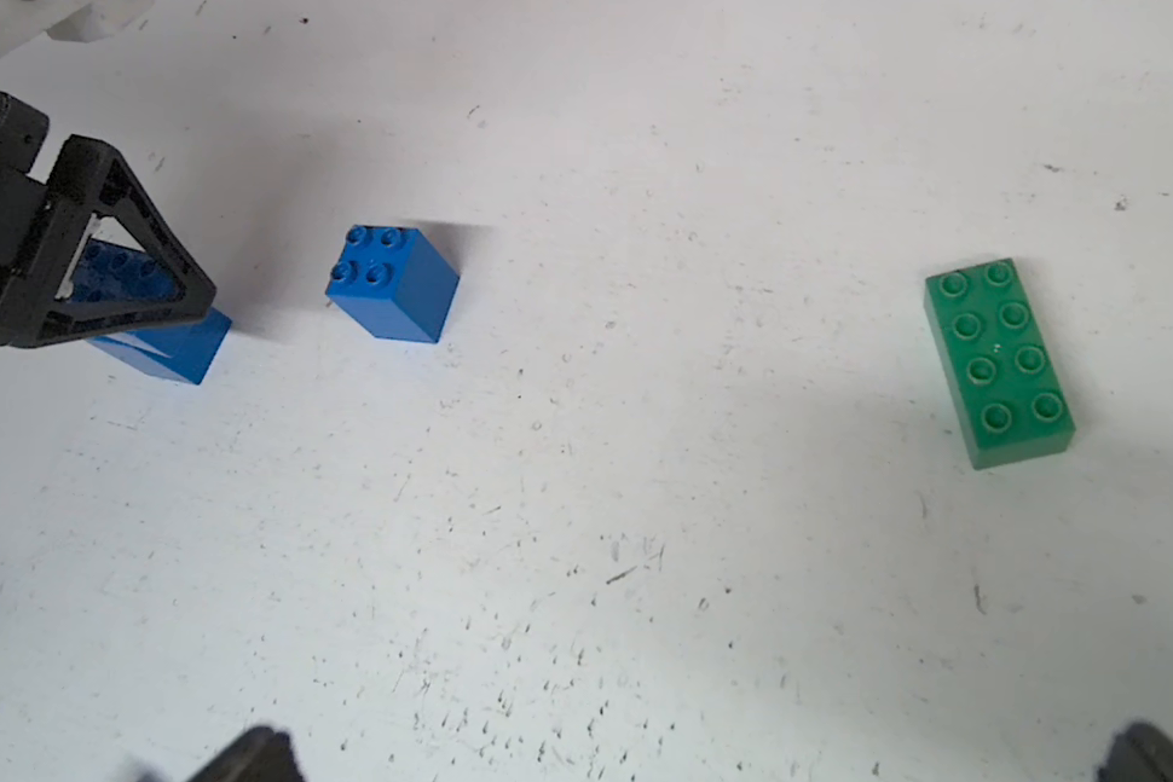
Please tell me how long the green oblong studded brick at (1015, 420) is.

65 mm

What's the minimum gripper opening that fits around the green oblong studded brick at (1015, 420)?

34 mm

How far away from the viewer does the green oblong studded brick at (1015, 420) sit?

268 mm

